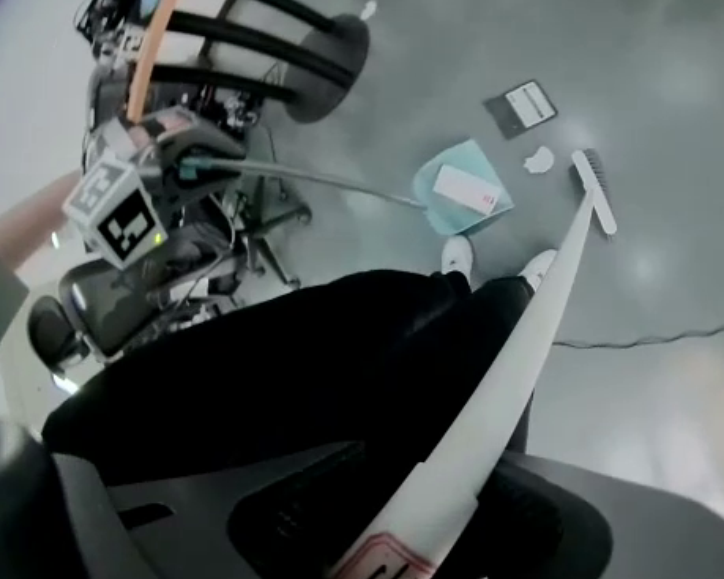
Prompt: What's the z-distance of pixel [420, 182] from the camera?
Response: Roughly 0.791 m.

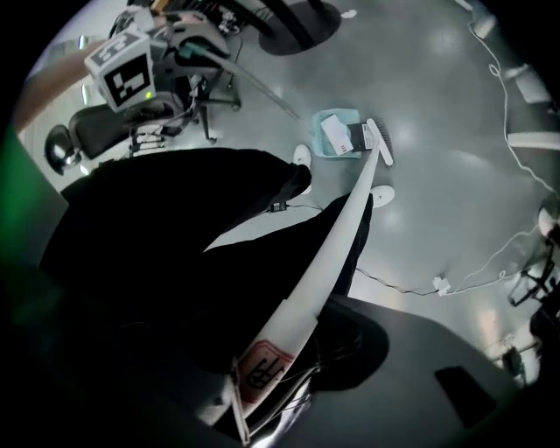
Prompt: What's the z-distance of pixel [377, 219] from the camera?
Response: Roughly 0.660 m.

